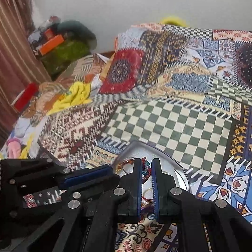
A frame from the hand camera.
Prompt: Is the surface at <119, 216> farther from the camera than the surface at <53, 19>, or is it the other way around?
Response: the surface at <53, 19>

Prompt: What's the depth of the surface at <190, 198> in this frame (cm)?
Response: 6.8 cm

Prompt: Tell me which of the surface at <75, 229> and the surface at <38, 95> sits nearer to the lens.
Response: the surface at <75, 229>

